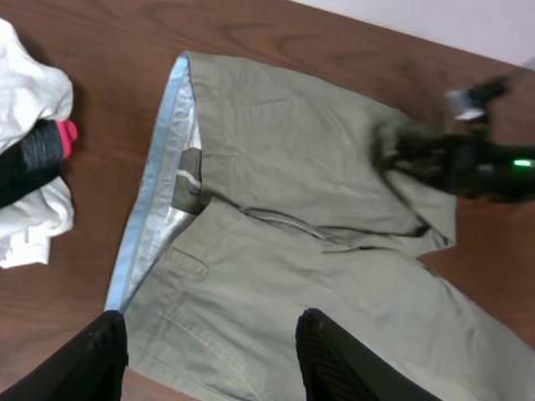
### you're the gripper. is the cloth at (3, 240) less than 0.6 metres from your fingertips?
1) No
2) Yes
2

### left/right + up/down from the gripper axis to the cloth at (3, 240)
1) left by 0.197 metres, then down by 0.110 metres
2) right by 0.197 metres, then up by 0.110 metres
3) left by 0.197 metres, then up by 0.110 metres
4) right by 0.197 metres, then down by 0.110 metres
1

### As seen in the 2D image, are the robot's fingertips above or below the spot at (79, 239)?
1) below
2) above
1

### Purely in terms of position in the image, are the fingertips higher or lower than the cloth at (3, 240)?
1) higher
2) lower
2

